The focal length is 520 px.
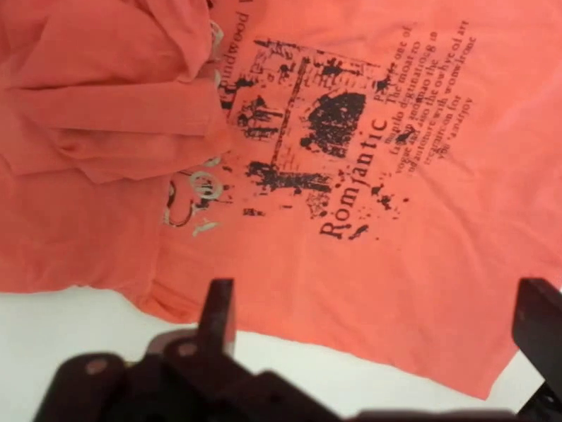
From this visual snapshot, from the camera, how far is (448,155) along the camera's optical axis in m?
0.39

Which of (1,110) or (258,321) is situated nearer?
(1,110)

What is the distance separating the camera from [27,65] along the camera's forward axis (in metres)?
0.33

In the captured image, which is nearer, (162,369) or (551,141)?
(162,369)

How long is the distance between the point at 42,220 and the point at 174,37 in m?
0.18

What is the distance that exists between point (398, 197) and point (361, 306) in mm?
105

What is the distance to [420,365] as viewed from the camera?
0.48 m

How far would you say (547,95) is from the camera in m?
0.37

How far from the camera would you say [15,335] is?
0.46 meters

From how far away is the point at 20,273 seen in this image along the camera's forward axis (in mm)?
419

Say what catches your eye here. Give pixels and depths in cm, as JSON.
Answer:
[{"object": "shirt", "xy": [278, 248], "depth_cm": 42.4}]

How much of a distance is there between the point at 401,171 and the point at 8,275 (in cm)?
32.6

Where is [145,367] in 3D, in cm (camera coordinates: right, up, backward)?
(-3.0, -3.5, -11.5)

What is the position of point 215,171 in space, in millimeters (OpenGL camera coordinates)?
(-50, 29, -392)

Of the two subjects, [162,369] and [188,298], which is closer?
[162,369]

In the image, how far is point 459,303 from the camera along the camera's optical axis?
0.45 metres

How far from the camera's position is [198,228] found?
41.4 cm
